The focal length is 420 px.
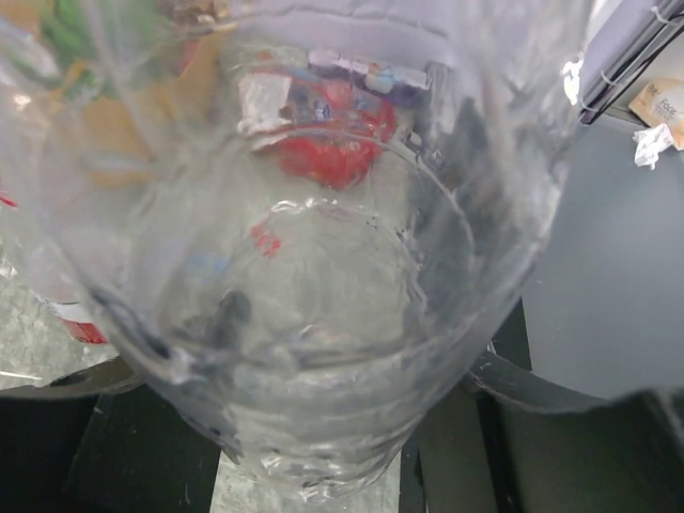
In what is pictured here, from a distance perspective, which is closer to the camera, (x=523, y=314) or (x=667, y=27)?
(x=523, y=314)

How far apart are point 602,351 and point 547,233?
163 mm

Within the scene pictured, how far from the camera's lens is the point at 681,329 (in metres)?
0.554

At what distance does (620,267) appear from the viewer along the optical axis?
591 mm

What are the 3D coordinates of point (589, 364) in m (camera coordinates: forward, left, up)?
(0.495, -0.297, -0.126)

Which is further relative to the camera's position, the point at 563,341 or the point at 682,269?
the point at 682,269

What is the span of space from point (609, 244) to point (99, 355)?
26.31 inches

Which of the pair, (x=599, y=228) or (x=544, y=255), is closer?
(x=544, y=255)

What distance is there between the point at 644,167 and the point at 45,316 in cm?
90.9

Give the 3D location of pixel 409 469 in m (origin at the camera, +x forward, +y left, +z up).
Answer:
(0.394, -0.066, -0.199)

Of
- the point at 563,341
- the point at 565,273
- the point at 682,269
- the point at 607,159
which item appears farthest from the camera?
the point at 607,159

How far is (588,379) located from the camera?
0.484 metres

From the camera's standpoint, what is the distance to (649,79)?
735 mm

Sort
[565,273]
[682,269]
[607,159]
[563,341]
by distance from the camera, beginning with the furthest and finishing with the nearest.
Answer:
[607,159] → [682,269] → [565,273] → [563,341]

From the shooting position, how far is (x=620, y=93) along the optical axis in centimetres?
70.5

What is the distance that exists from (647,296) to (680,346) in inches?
2.88

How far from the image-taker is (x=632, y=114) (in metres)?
0.781

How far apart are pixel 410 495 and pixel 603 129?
73.0 cm

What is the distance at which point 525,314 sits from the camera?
511 mm

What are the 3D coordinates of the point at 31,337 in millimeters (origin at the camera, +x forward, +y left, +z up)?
(376, 281, -71)

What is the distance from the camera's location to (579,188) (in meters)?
0.661

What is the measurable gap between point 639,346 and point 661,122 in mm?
466

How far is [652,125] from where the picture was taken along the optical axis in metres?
0.755
